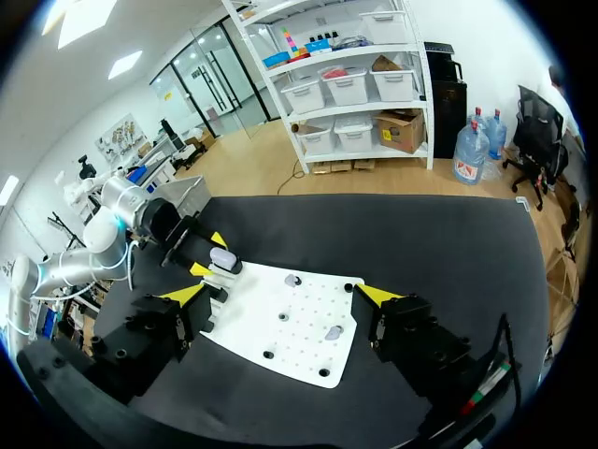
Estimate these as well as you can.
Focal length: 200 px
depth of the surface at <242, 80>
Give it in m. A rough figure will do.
2.87 m
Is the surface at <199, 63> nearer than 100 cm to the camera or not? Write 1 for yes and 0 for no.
0
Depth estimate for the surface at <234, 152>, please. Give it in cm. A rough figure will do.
287 cm
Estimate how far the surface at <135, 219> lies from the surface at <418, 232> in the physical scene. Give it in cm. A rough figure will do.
50 cm
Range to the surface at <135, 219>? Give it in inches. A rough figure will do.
12 in
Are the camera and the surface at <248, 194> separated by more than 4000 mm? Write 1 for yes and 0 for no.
0
